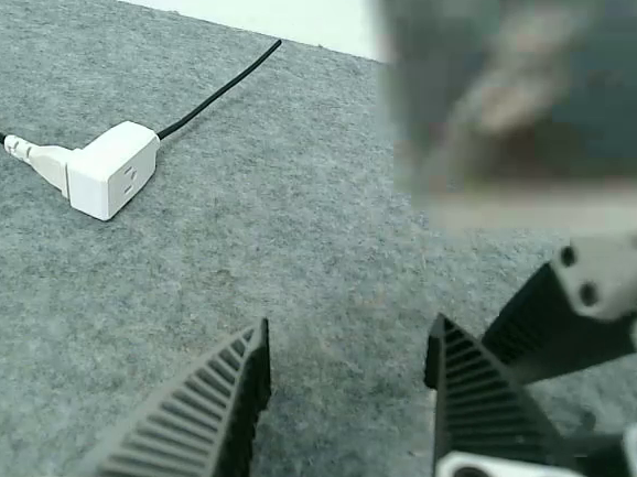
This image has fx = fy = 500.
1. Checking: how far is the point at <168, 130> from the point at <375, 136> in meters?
0.106
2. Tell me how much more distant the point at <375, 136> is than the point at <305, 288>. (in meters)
0.071
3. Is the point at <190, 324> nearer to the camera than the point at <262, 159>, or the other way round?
point at <190, 324>
